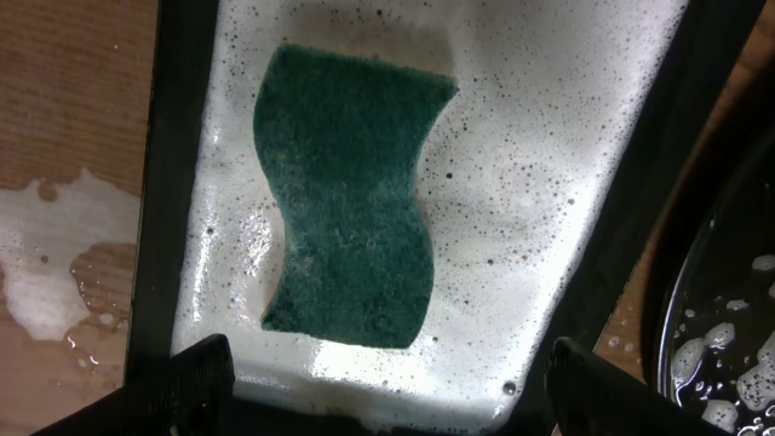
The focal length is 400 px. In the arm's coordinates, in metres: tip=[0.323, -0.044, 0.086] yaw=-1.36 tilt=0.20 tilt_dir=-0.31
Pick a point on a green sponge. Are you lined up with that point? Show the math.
Green sponge: pixel (351, 218)
Spot straight below the gripper: (371, 244)
Offset right in the image ~ -0.009 m
Offset up in the image ~ 0.012 m
Image right, in the arm's axes = (cos(yaw), sin(yaw)) = (cos(-1.36), sin(-1.36)) = (0.209, -0.978)
Image up, in the arm's axes = (-sin(yaw), cos(yaw)) = (0.978, 0.209)
Move = offset right * image right + offset up * image up = -0.009 * (0.209, -0.978) + 0.012 * (0.978, 0.209) = (0.010, 0.011) m
Goal = tip + move = (0.323, -0.044) + (0.010, 0.011) = (0.333, -0.033) m
Length of the move = sqrt(0.010**2 + 0.011**2) = 0.015 m
Lined up (within 0.02 m)? 0.015 < 0.02, so yes
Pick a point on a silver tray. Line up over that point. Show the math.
Silver tray: pixel (532, 144)
Spot straight below the gripper: (371, 244)
Offset right in the image ~ 0.070 m
Offset up in the image ~ 0.042 m
Image right, in the arm's axes = (cos(yaw), sin(yaw)) = (cos(-1.36), sin(-1.36)) = (0.209, -0.978)
Image up, in the arm's axes = (-sin(yaw), cos(yaw)) = (0.978, 0.209)
Move = offset right * image right + offset up * image up = 0.070 * (0.209, -0.978) + 0.042 * (0.978, 0.209) = (0.056, -0.060) m
Goal = tip + move = (0.323, -0.044) + (0.056, -0.060) = (0.379, -0.104) m
Length of the move = sqrt(0.056**2 + (-0.060)**2) = 0.082 m
Lined up before the move (within 0.02 m)? 0.082 >= 0.02, so no
